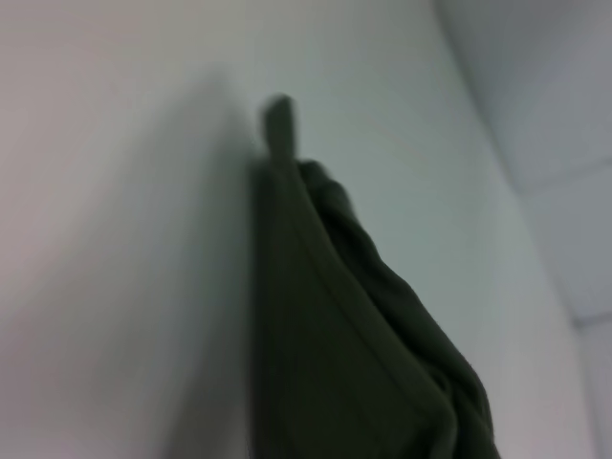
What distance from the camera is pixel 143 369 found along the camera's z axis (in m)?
0.19

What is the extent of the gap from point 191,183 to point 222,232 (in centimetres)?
2.5

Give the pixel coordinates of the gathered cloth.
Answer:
(364, 344)

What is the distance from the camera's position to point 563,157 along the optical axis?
3.110 feet

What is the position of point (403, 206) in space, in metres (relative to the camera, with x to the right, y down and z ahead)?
(0.085, -0.022, 0.479)

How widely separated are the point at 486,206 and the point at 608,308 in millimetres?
533

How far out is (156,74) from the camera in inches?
9.63

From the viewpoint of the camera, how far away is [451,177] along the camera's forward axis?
653mm

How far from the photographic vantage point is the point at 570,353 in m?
1.04

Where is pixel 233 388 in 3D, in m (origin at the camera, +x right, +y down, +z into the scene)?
(-0.025, 0.061, 0.227)

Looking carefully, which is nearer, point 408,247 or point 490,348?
point 408,247

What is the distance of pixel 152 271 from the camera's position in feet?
0.68

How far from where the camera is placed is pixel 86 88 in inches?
8.14

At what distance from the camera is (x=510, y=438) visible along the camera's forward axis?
0.55 meters

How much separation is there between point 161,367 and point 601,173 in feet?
3.07

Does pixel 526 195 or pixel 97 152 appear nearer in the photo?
pixel 97 152

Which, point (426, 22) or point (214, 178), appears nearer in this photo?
point (214, 178)

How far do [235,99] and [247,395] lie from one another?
146 mm
